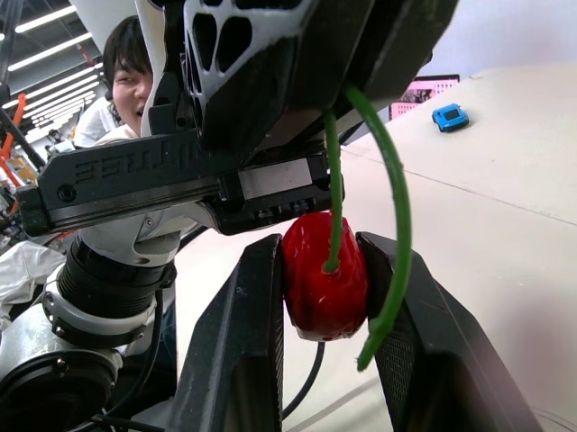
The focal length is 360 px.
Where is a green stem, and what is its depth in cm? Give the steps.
Location: (331, 265)
Opposite edges: (333, 112), (333, 272)
Apparent size = 272 − 112 = 160 px
True size ≈ 3.3 cm
Depth = focal length × true size / apparent size = 360 × 3.3 / 160 = 7.4 cm
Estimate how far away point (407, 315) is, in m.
0.064
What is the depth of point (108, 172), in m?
0.089
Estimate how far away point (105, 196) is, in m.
0.089
